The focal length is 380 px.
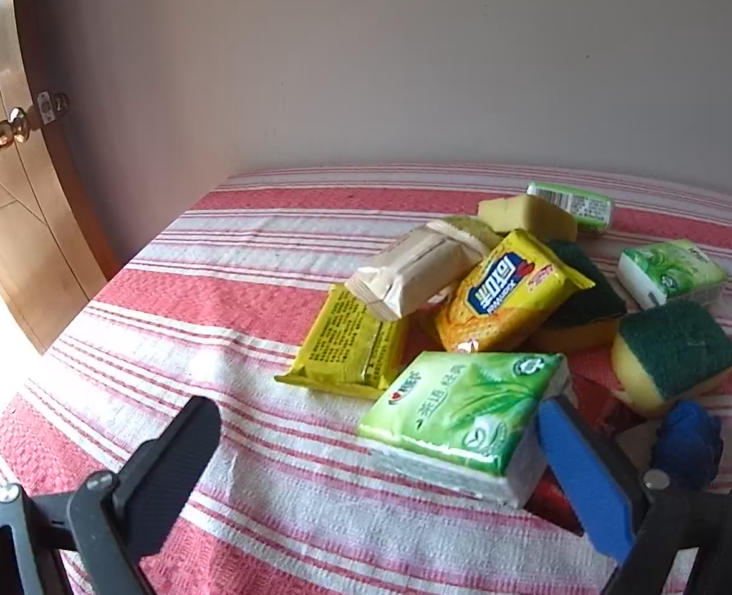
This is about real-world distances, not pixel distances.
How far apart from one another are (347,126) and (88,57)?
1.684 ft

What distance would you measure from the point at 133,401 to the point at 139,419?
17 millimetres

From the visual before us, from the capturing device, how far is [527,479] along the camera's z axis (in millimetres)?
106

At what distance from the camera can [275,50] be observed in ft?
1.302

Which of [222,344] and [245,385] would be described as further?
[222,344]

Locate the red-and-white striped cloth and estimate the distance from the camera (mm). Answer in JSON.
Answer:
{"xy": [277, 569], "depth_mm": 125}

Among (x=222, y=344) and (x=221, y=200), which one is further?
(x=221, y=200)

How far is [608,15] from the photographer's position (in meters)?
0.261

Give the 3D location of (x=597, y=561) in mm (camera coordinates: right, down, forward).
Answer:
(90, 106, 104)

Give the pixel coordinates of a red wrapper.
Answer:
[557, 501]

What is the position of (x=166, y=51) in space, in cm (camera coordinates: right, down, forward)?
(-29.8, -35.6, 42.0)

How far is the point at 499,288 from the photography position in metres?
0.181

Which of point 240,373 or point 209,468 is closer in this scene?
point 209,468

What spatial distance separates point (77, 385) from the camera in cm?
21.9

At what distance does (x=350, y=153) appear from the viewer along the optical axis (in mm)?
468

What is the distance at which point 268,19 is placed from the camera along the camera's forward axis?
0.369m

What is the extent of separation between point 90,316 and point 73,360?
5.9 cm

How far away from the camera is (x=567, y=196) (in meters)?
0.246

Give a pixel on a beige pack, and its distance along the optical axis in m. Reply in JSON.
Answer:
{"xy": [420, 270], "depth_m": 0.205}

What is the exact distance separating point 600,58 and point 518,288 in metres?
0.337

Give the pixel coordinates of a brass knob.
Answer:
(12,130)
